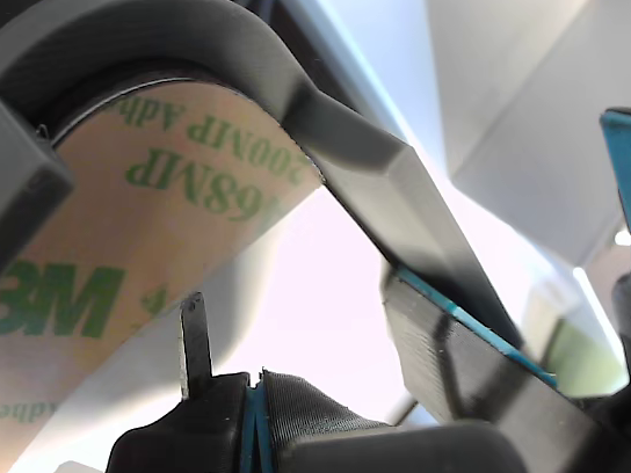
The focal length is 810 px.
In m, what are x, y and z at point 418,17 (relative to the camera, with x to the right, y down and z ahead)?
(0.037, -0.080, 0.282)

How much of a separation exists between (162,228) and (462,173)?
24.8cm

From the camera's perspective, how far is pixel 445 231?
0.440ft

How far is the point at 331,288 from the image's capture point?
0.148 metres

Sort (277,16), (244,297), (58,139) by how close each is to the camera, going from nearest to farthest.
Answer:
1. (58,139)
2. (244,297)
3. (277,16)

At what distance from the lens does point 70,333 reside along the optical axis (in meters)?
0.111

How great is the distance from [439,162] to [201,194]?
0.231 metres

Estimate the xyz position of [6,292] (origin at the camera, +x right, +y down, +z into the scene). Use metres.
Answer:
(-0.041, 0.007, 0.099)

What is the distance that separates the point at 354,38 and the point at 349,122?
0.153m

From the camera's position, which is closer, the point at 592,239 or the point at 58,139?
the point at 58,139

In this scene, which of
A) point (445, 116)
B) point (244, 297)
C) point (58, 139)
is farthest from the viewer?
point (445, 116)

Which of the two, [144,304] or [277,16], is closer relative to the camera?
[144,304]

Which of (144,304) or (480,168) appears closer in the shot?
(144,304)

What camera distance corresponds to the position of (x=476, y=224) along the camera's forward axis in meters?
0.368

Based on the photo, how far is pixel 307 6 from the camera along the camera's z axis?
10.00 inches

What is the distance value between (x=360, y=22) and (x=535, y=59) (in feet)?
0.375

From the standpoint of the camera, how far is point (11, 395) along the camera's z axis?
0.108m

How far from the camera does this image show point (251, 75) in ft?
0.384

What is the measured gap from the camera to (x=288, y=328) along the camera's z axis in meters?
0.146

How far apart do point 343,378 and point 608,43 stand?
0.241 m

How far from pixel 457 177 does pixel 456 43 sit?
0.067 m

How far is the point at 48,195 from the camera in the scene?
0.079 m

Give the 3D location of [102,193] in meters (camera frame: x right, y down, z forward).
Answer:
(-0.028, -0.006, 0.102)
